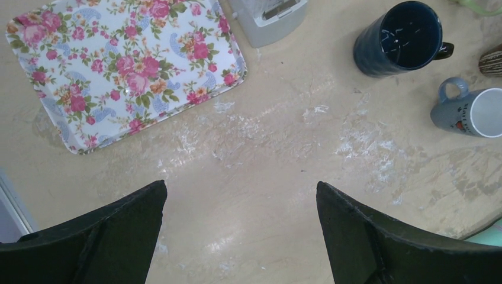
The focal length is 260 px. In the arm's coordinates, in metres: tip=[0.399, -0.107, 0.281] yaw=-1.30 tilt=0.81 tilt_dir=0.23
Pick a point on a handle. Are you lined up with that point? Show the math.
Handle: pixel (455, 81)
Where the gripper would land, going straight down: (240, 153)
Error right in the picture ~ 0.310 m
Error up in the picture ~ 0.111 m
Picture right, in the arm's axes = (cos(yaw), sin(yaw)) = (cos(-1.30), sin(-1.30)) = (0.267, -0.964)
Picture up, in the arm's axes = (-sin(yaw), cos(yaw)) = (0.964, 0.267)
Move = error right * picture right + error up * picture up = 0.310 * (0.267, -0.964) + 0.111 * (0.964, 0.267) = (0.190, -0.269) m
Goal = tip + move = (0.399, -0.107) + (0.190, -0.269) = (0.589, -0.376) m
Distance to move = sqrt(0.190**2 + (-0.269)**2) = 0.329 m
Lined up (within 0.02 m)? 0.329 >= 0.02, so no
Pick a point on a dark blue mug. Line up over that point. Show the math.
Dark blue mug: pixel (399, 44)
Where the gripper would land, going straight down: (240, 153)
Error right in the picture ~ 0.251 m
Error up in the picture ~ 0.177 m
Picture right, in the arm's axes = (cos(yaw), sin(yaw)) = (cos(-1.30), sin(-1.30)) = (0.267, -0.964)
Picture up, in the arm's axes = (-sin(yaw), cos(yaw)) = (0.964, 0.267)
Move = error right * picture right + error up * picture up = 0.251 * (0.267, -0.964) + 0.177 * (0.964, 0.267) = (0.238, -0.195) m
Goal = tip + move = (0.399, -0.107) + (0.238, -0.195) = (0.637, -0.302) m
Distance to move = sqrt(0.238**2 + (-0.195)**2) = 0.308 m
Lined up to begin with (within 0.02 m)? 0.308 >= 0.02, so no
